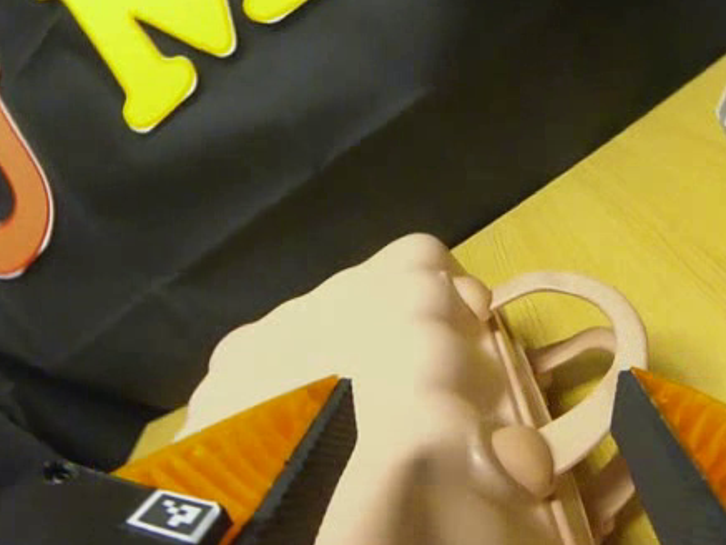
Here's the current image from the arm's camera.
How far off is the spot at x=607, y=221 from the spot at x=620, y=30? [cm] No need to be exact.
25
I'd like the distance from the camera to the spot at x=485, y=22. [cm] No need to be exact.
47
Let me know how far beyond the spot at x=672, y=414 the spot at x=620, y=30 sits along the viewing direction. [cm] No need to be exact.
35
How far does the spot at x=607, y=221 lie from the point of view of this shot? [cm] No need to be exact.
43
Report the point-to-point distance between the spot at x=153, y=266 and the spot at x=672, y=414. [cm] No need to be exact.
62
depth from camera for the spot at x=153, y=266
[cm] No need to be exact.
63
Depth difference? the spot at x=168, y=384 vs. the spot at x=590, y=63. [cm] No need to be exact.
26
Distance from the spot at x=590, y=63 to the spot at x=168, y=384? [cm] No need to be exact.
74
